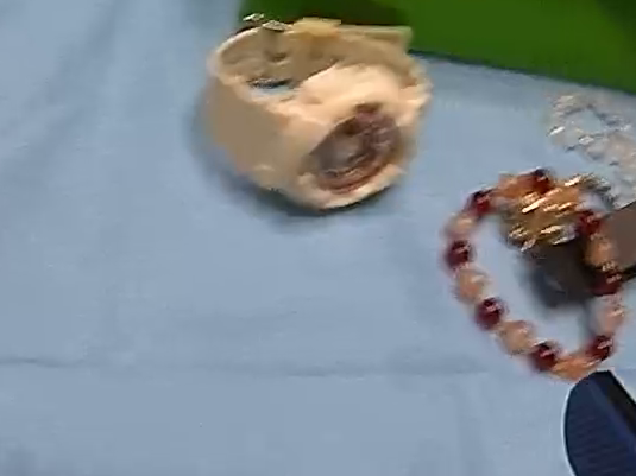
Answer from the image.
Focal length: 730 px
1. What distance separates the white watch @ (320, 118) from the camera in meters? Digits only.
0.188
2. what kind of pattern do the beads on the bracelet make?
dark red and pale pinkish beads
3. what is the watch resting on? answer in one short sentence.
the watch is on a light blue cloth.
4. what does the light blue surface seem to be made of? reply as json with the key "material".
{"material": "fabric"}
